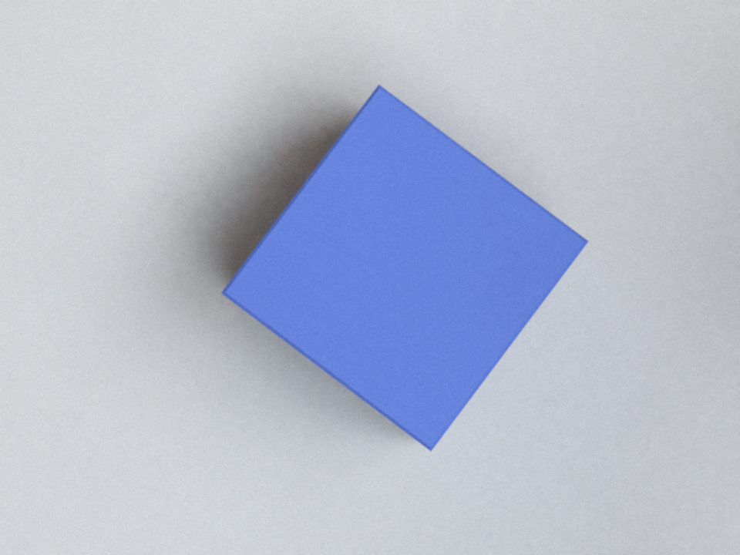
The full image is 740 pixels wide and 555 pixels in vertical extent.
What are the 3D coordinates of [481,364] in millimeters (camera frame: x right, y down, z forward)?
(24, 19, 440)

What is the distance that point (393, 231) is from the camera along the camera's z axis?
441 mm

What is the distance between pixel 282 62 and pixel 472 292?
3.65 inches

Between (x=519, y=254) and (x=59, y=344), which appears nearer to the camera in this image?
(x=519, y=254)

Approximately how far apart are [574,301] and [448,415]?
0.071 m

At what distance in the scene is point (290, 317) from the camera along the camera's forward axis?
1.444ft

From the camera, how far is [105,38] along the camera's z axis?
500 millimetres

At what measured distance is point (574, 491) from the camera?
19.49 inches

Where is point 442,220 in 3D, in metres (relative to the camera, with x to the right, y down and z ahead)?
(0.016, -0.012, 0.441)

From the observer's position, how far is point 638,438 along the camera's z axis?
0.496 m

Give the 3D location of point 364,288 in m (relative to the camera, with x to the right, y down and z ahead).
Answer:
(-0.001, 0.002, 0.440)

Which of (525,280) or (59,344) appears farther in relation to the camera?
(59,344)

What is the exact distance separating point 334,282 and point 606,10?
4.38 inches

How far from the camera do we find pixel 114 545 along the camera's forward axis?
49.5cm

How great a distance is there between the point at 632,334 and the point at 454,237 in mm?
76

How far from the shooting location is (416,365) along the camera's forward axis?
0.440 meters

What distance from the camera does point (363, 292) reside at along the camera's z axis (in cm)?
44.0

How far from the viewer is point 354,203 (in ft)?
1.447

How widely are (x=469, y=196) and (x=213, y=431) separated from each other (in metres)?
0.098

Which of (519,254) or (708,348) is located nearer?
(519,254)
